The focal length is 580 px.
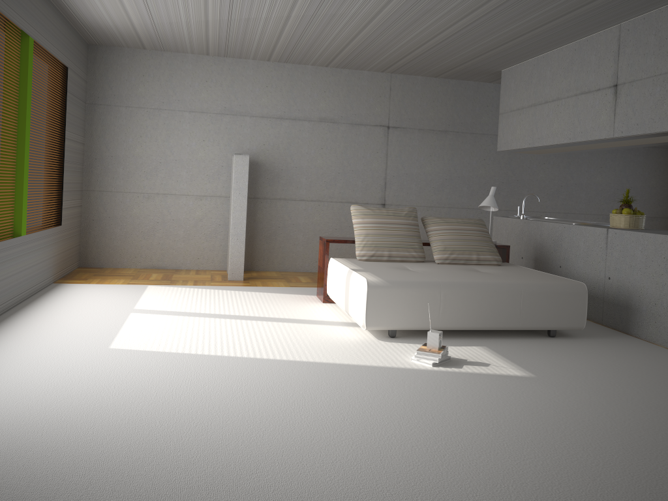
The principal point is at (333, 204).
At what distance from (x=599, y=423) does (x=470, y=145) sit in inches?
254

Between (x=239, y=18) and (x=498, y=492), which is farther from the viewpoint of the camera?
(x=239, y=18)

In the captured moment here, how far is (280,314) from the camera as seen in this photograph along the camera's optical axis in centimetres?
577

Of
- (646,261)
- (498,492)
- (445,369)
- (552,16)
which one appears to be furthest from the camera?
(552,16)

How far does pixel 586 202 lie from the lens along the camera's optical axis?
9.80 meters

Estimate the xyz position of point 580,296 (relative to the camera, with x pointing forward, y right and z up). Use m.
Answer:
(5.32, 2.28, -0.85)

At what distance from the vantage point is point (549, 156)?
9.63 meters

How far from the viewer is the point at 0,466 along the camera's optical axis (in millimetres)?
2478

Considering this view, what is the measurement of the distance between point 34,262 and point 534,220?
236 inches

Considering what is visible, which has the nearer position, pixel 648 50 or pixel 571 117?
pixel 648 50

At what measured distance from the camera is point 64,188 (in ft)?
23.5

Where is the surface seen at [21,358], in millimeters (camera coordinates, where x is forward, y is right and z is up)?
(3951, -2143, -1056)

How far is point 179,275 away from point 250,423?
509 centimetres

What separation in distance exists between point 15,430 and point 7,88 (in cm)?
383

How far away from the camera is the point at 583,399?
12.2 ft

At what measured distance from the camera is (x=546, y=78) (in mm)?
7283

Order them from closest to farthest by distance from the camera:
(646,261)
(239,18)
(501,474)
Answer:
(501,474)
(646,261)
(239,18)

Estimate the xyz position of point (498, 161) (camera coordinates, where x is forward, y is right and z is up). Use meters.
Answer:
(9.44, 2.70, 0.70)

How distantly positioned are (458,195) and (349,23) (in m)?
3.87

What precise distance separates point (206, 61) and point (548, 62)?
186 inches

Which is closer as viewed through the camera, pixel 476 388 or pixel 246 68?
pixel 476 388

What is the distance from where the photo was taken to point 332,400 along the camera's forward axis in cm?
345

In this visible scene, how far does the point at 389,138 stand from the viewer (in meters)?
9.04
